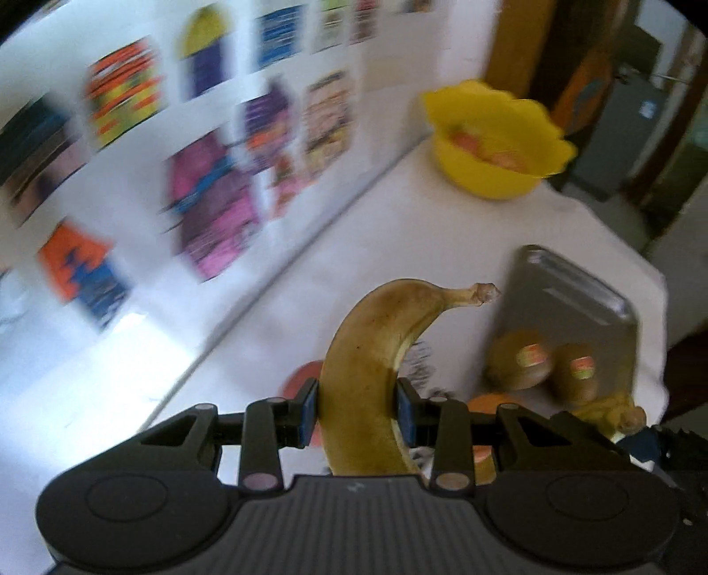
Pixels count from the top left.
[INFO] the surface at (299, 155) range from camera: 24.1 centimeters
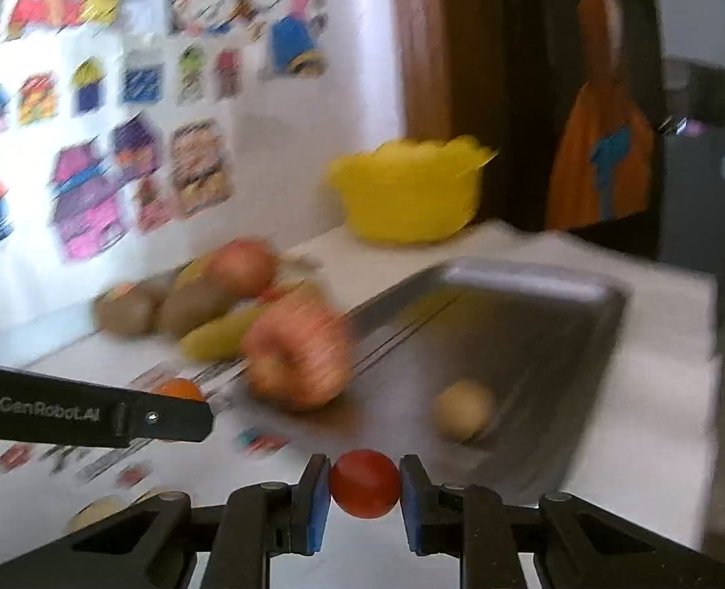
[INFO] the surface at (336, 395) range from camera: 25.6 centimeters
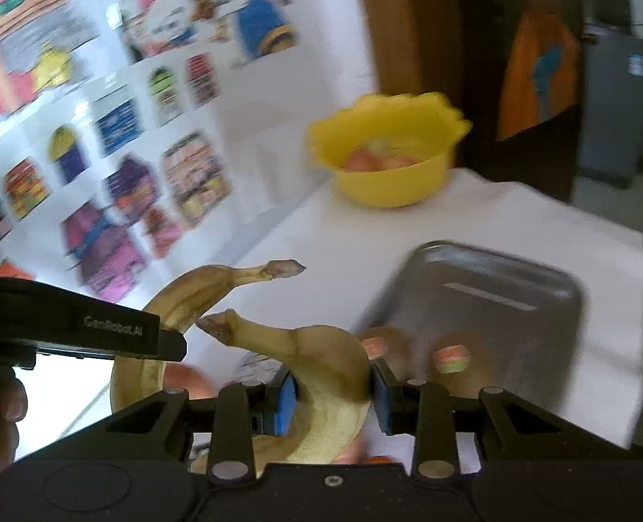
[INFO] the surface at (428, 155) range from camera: 49.5 centimeters
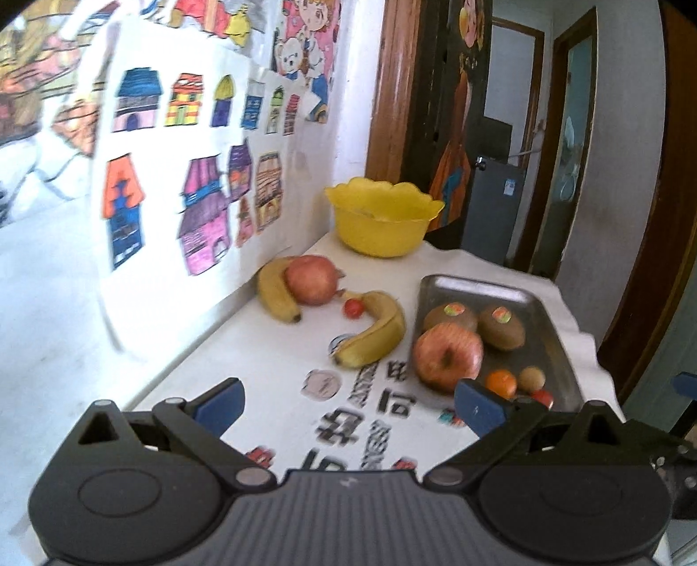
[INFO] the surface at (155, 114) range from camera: 20.2 centimeters
